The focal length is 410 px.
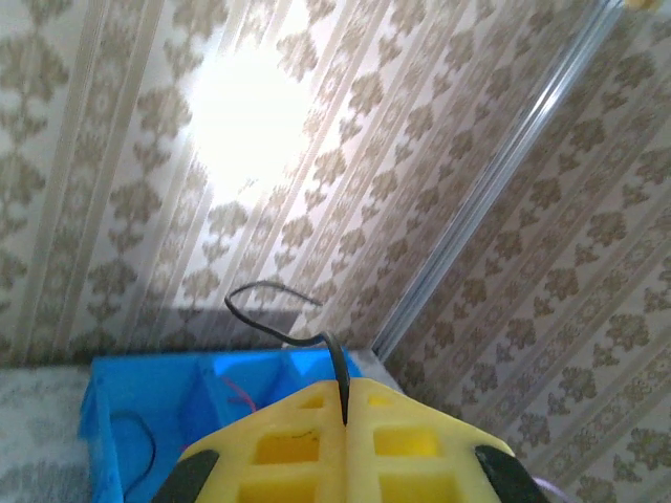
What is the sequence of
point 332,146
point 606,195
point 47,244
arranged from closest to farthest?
point 47,244
point 332,146
point 606,195

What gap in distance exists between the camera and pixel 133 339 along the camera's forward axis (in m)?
0.707

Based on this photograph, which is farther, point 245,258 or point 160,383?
point 245,258

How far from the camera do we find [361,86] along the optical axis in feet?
2.140

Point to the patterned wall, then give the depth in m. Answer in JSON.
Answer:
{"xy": [315, 157], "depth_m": 0.686}

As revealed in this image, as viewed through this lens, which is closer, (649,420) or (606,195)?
(649,420)

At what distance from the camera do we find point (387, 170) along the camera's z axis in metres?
0.787

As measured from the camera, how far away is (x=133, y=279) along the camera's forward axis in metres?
0.643

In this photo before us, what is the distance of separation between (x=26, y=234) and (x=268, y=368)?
0.412 metres

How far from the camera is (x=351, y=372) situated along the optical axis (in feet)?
2.613

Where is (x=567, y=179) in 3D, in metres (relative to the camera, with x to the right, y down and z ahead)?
(0.471, -0.149, 0.836)

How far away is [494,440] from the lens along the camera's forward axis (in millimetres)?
65

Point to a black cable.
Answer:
(275, 332)

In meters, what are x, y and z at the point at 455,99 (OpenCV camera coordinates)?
(0.220, -0.289, 0.768)

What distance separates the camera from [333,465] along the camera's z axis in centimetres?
6.1

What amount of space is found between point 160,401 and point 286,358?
0.693ft

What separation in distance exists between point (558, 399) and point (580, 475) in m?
0.134

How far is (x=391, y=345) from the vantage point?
1.116m

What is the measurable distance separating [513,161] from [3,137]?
0.893 metres
